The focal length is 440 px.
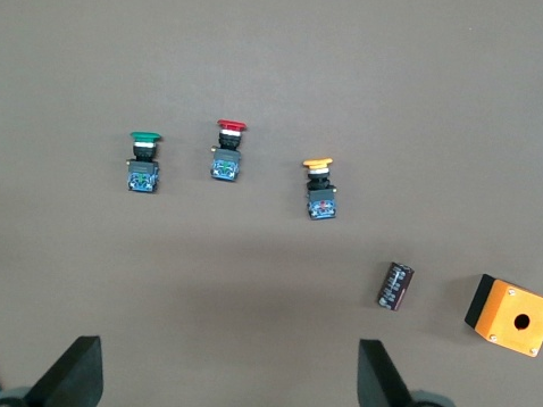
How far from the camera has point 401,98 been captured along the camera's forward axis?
0.600 meters

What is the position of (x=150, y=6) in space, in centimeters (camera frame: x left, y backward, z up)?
(16.2, -57.7, 26.5)

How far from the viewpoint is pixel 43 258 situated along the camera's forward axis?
0.614 meters

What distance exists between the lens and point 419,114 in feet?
1.980

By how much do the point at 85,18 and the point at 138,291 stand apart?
38.1 cm

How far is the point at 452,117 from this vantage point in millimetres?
605

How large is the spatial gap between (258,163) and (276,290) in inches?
7.15

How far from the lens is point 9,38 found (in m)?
0.577

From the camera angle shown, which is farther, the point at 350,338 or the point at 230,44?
the point at 350,338

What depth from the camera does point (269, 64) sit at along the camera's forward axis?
1.936 feet

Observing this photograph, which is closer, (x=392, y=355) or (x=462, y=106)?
(x=462, y=106)

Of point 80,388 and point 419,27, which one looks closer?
point 80,388

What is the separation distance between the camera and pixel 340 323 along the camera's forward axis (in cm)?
63.6

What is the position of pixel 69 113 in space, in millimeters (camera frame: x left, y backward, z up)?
(276, -591, 124)

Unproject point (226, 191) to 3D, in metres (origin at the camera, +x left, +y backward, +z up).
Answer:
(0.062, -0.609, 0.017)

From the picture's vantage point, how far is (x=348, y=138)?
605 millimetres

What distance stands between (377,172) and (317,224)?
0.362ft

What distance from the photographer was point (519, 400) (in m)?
0.656

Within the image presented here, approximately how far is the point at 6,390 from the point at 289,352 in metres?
0.415

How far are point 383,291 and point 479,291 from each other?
0.140 meters

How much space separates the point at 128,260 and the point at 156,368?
0.163m
